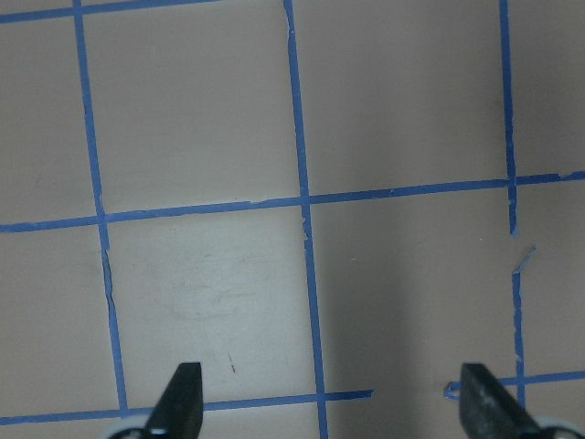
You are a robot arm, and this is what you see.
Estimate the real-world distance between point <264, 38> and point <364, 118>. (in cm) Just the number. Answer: 14.1
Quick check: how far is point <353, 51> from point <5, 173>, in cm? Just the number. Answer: 42.0
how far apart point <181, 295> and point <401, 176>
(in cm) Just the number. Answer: 29.4
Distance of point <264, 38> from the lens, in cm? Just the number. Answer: 47.3
